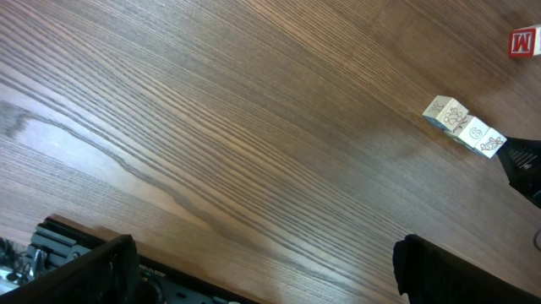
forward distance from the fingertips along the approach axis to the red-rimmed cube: 0.268m
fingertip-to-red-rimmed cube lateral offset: Right 0.296m
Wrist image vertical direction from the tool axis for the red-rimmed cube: Up
